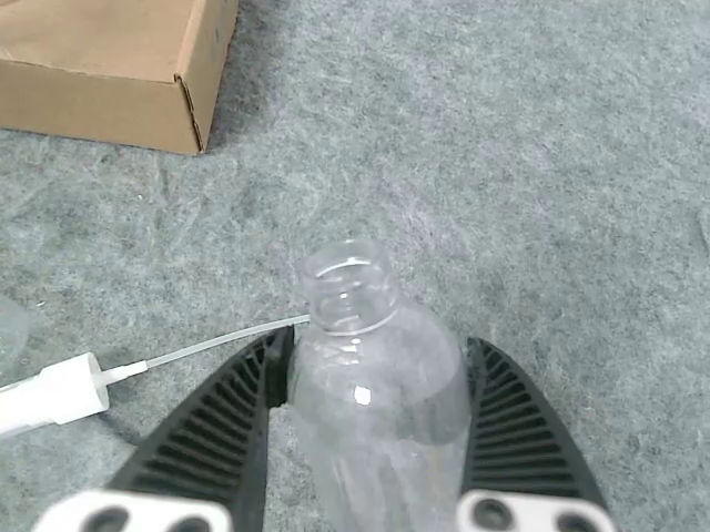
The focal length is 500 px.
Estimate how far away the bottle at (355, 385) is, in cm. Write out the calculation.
Actual size ≈ 4.4 cm
Opposite edges: (288, 385), (466, 385)
Size in pixels = 466 - 288 = 178 px
Distance from the camera = focal length × actual size / size in pixels = 500 × 4.4 / 178 = 12.4 cm
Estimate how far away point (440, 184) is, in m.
0.254
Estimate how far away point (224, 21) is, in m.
0.239
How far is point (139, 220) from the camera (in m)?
0.223
